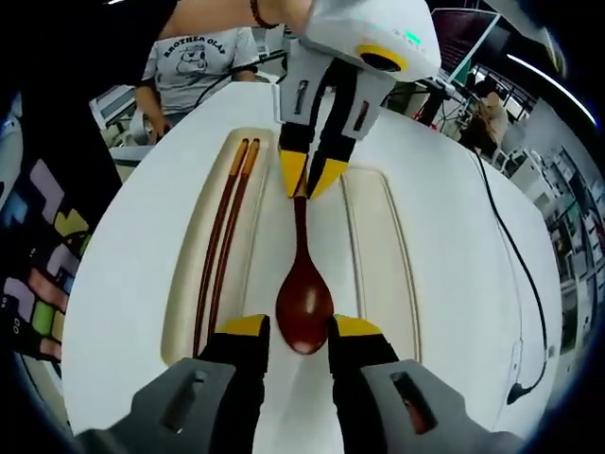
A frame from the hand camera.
the camera and the spoon bowl @ (302,307) more than 0.05 m apart? Return a boolean.
Answer:
true
Who is nearer to the camera, pixel (178,290) or pixel (366,222)? Tell me briefly.
Answer:
Out of pixel (178,290) and pixel (366,222), closest to the camera is pixel (178,290).
Tell which is farther away: pixel (426,357) or pixel (274,180). Tell me briefly.
Answer:
Comparing pixel (426,357) with pixel (274,180), the object at greater depth is pixel (274,180).
Which is more close to camera, pixel (246,111) or pixel (383,247)? Tell me briefly.
Answer:
Of pixel (246,111) and pixel (383,247), the camera is closer to pixel (383,247).
How far back from the lens is pixel (263,125)? Round it. Tell me briefly.
Answer:
Pixel (263,125) sits 0.25 m from the camera.
What's the distance between the spoon bowl @ (302,307) and pixel (274,180)? Round it. Tell me briefly.
Answer:
Between the spoon bowl @ (302,307) and pixel (274,180), the distance is 0.13 m.
How far is pixel (426,357) from pixel (366,222)? Round it. Tell me briefly.
Answer:
The distance of pixel (426,357) from pixel (366,222) is about 0.14 m.
Could you work out the distance between pixel (263,125) and pixel (383,247)? Round it. Tell me briefly.
Answer:
The 3D distance between pixel (263,125) and pixel (383,247) comes to 0.22 m.
